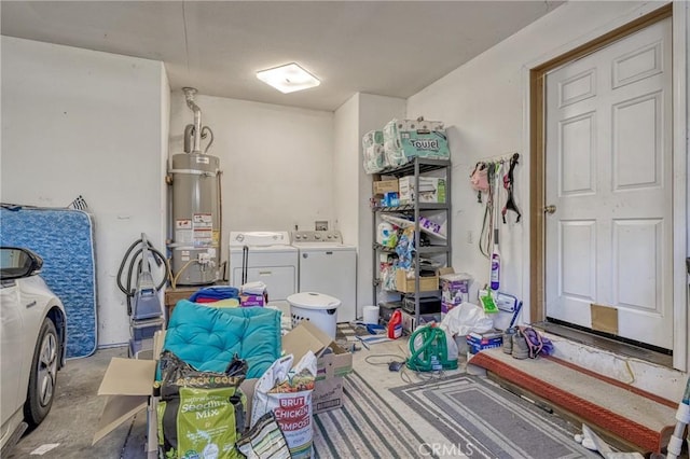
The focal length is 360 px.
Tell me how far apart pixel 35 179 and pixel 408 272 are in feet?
11.0

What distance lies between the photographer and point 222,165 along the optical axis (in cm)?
433

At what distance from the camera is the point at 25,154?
9.71 feet

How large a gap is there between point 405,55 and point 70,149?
120 inches

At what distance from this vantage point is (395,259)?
392cm

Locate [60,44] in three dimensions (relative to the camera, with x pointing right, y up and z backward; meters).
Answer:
(-2.42, 1.57, -3.03)

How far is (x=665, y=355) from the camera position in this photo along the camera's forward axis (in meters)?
2.02

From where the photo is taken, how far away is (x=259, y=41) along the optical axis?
2.97 m

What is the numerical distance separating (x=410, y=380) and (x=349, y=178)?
8.32 ft

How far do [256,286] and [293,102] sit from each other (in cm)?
255

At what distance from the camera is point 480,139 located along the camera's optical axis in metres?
3.19

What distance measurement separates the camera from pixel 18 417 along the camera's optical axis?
1725 mm

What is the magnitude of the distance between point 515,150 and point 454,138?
798 mm

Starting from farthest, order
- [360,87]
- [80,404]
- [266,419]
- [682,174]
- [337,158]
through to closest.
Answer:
[337,158] > [360,87] > [80,404] > [682,174] > [266,419]

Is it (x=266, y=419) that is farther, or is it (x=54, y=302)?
(x=54, y=302)

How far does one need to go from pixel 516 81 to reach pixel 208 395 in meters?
3.01

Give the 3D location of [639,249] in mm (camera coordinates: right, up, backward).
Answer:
(1773, -120, -2141)

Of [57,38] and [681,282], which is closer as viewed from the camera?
[681,282]

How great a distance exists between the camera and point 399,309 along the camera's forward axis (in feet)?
12.2

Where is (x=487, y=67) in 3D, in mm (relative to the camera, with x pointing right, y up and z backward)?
(1253, 1423, -3123)

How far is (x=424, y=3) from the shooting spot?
8.02 ft

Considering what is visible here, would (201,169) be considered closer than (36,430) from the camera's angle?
No

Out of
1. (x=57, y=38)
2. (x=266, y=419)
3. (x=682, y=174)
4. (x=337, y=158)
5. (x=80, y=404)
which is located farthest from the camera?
(x=337, y=158)
